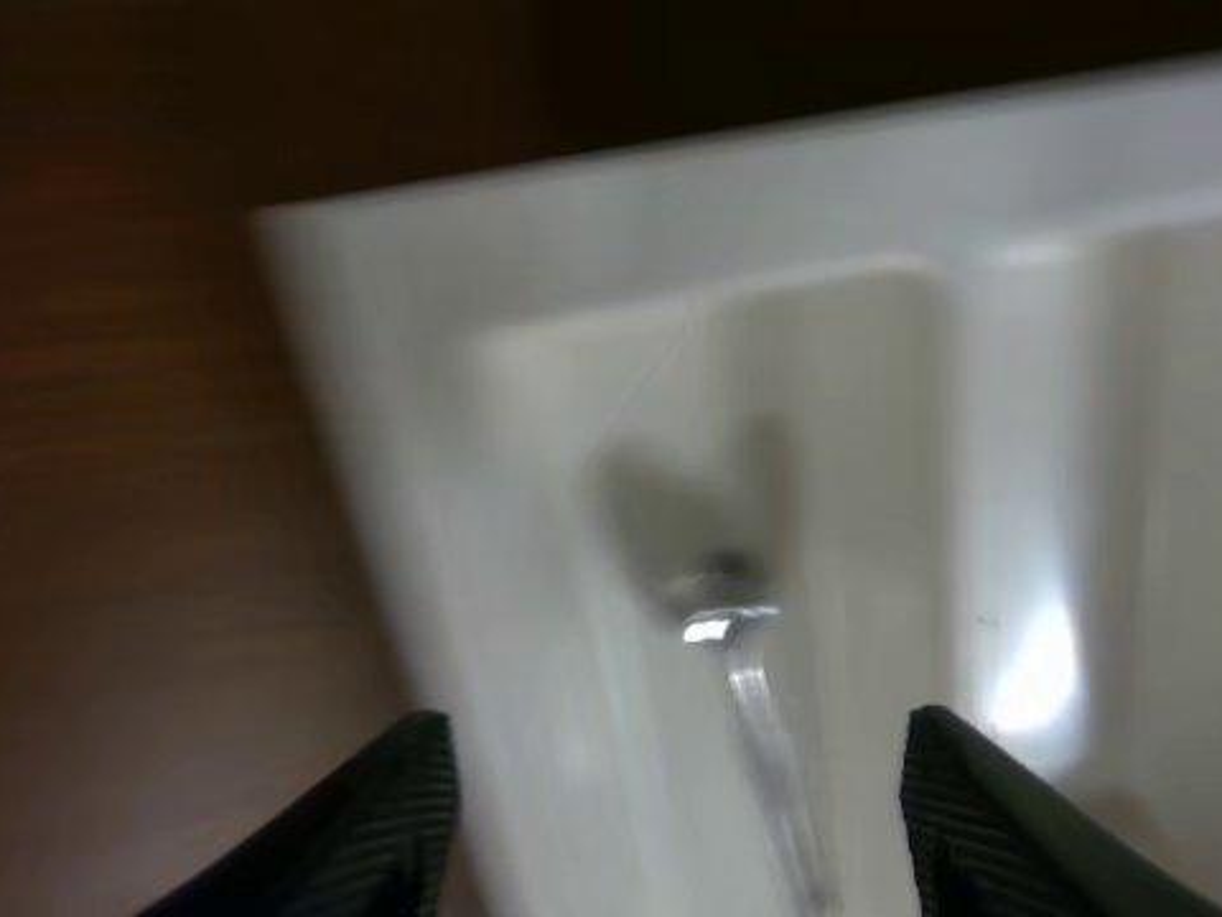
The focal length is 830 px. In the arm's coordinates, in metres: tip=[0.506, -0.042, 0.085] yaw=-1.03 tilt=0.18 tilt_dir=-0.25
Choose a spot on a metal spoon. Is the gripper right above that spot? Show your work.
Metal spoon: at (719, 599)
Spot straight below the gripper: (627, 484)
Gap right in the picture ≈ 0.021 m
Gap up in the picture ≈ -0.029 m
Picture right, in the arm's axes = (cos(yaw), sin(yaw)) = (cos(-1.03), sin(-1.03)) = (0.515, -0.857)
Picture up, in the arm's axes = (-sin(yaw), cos(yaw)) = (0.857, 0.515)
Move = gap right * picture right + gap up * picture up = 0.021 * (0.515, -0.857) + (-0.029) * (0.857, 0.515) = (-0.014, -0.033) m
New position = tip + move = (0.506, -0.042) + (-0.014, -0.033) = (0.492, -0.075) m
Length of the move = sqrt((-0.014)^2 + (-0.033)^2) = 0.036 m
Lined up (within 0.02 m)? 0.036 >= 0.02, so no
